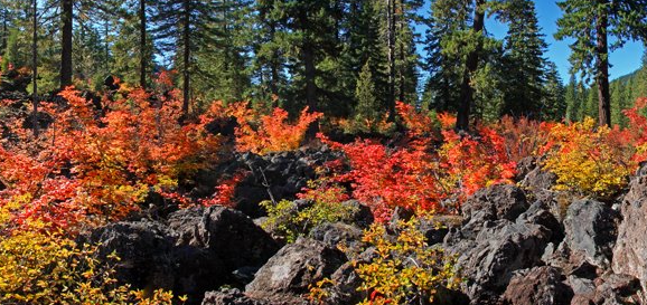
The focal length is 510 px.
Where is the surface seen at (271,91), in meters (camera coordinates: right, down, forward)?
(-3.29, -4.02, 34.07)

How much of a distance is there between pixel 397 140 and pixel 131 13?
562 inches

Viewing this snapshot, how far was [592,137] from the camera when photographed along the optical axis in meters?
10.4

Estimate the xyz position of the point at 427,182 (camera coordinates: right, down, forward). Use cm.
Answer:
(226, 66, 1082)

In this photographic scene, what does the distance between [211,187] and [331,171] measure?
3.63m

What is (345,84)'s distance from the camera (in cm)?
3306

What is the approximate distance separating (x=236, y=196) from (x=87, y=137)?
157 inches

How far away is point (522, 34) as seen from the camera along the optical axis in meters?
21.3

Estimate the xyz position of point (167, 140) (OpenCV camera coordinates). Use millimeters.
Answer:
(-4462, -350, 15473)

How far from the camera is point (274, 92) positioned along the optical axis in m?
34.2

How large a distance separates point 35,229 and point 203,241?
295 centimetres

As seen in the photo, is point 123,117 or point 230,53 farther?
point 230,53

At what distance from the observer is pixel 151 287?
754 cm

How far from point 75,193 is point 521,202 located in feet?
26.3

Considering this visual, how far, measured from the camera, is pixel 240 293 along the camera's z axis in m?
6.27

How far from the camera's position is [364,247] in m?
8.45

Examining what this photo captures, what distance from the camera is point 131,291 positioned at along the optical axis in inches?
263

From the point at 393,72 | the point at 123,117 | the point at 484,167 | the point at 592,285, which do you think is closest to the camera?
the point at 592,285

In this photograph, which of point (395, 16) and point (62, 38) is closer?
point (62, 38)

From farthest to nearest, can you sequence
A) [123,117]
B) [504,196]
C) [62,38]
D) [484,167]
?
[62,38]
[123,117]
[484,167]
[504,196]

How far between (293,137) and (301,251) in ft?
48.5

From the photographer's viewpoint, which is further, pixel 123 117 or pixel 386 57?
pixel 386 57

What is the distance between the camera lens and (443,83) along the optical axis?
32524 mm
